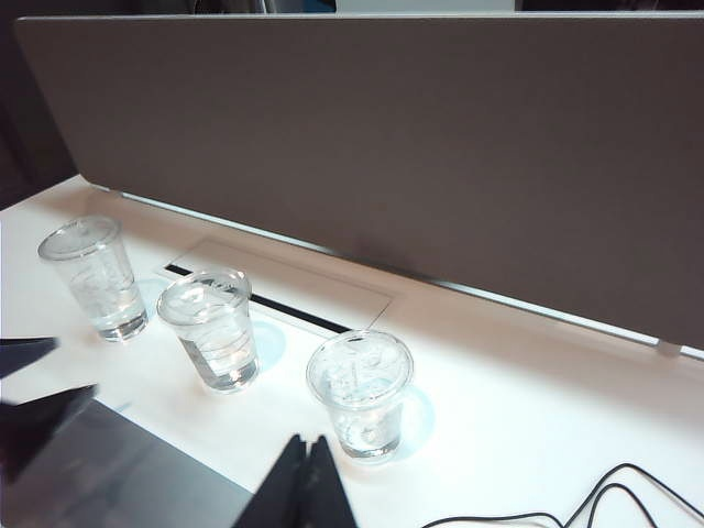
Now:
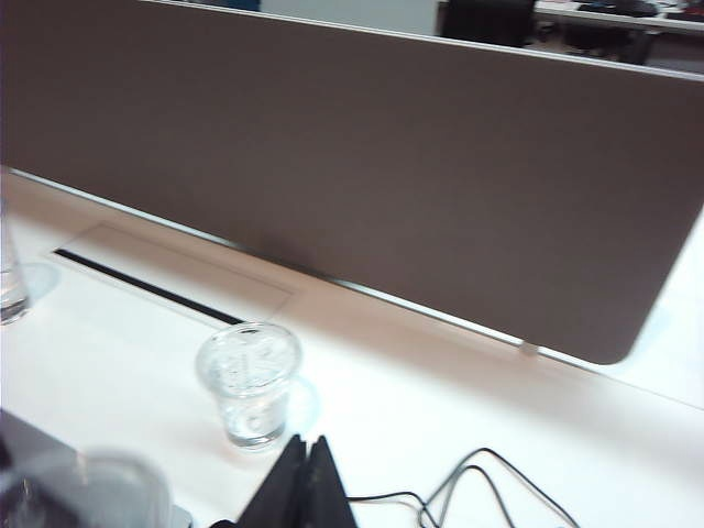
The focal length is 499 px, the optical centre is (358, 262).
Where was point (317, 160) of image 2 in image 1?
[414, 157]
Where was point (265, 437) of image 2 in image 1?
[380, 449]
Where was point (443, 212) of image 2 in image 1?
[559, 201]
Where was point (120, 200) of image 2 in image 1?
[223, 216]
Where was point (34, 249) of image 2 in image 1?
[148, 266]
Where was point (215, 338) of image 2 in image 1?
[323, 347]
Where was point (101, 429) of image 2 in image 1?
[220, 440]
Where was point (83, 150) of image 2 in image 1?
[186, 170]
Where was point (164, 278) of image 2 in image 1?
[267, 289]
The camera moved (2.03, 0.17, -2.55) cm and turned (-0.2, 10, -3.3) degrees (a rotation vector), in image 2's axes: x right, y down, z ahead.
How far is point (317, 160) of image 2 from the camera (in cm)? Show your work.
In image 1: (414, 157)
Lens distortion: small
Without the rotation = (414, 157) rotated by (0.2, -10, 3.3) degrees = (333, 157)
Shift in x = 333 − 317 = 16 px
Pixels from centre = 333 − 358 = -25 px
Depth = (focal length × move right − pixels from centre × move ahead) ÷ shift = (499 × 2.03 − (-25) × (-2.55)) ÷ 16 = (1012.97 − 63.75) ÷ 16 = 949.22 ÷ 16 = 59.3 cm
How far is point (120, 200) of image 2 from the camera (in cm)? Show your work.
In image 1: (223, 216)
Lens distortion: small
Without the rotation = (223, 216) rotated by (0.2, -10, 3.3) degrees = (127, 200)
Shift in x = 127 − 120 = 7 px, too small to triangulate
Depth by eye ≈ 85.6 cm
